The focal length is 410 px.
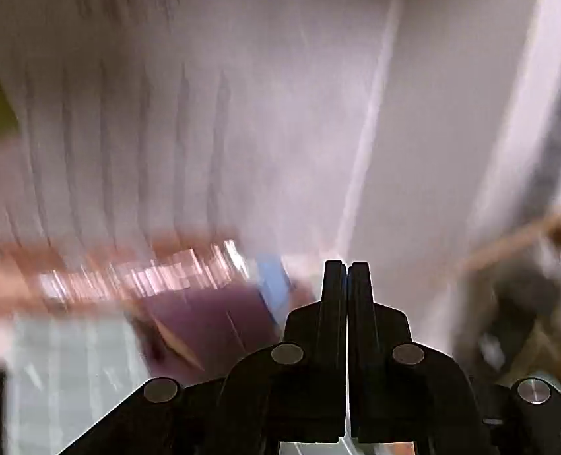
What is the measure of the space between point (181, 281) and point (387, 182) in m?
0.283

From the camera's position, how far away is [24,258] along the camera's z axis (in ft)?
1.376

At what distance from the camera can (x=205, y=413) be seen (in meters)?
0.073

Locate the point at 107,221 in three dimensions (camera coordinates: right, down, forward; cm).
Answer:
(-19.6, -0.2, 43.4)

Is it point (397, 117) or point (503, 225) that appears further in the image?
point (397, 117)

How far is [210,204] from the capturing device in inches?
18.41

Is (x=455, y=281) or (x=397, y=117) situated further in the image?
(x=397, y=117)

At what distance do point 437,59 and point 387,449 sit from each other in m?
0.412

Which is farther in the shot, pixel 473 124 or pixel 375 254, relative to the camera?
pixel 375 254

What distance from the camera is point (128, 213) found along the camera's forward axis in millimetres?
437

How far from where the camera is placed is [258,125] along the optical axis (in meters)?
0.431

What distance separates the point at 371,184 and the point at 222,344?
258 millimetres

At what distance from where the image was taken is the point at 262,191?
48.0 cm

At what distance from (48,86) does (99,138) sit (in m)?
0.077

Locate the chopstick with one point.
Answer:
(547, 225)

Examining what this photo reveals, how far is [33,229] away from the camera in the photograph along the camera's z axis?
1.333 feet

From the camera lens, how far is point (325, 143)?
471 mm

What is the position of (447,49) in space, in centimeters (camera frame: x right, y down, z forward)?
(15.6, -16.7, 33.4)
